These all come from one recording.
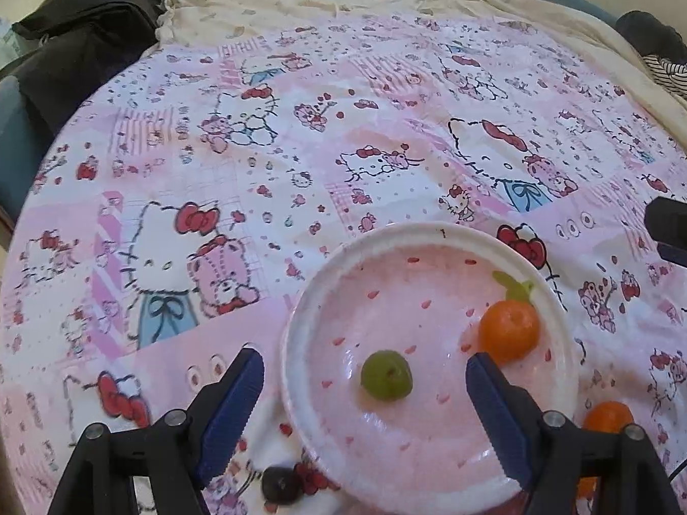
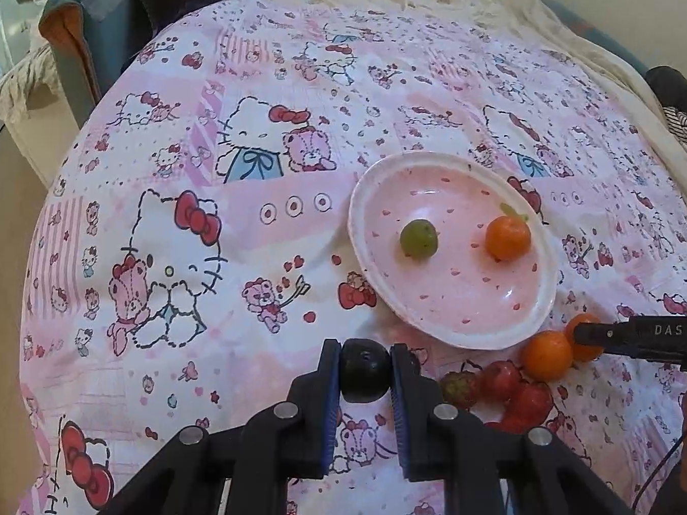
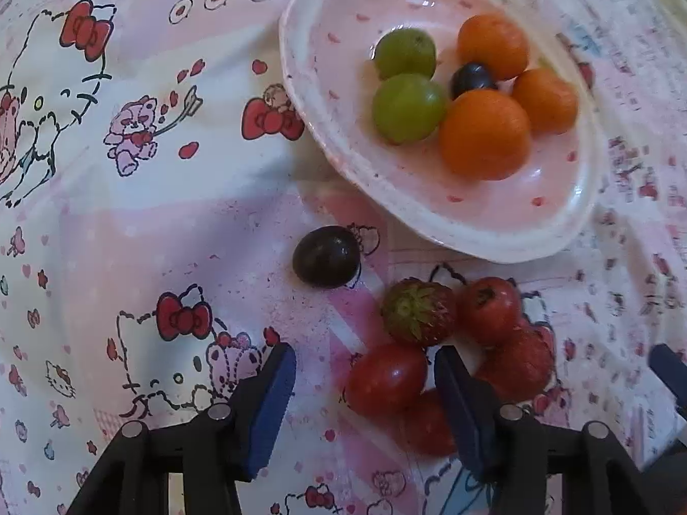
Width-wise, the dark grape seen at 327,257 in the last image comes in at 26 millimetres.
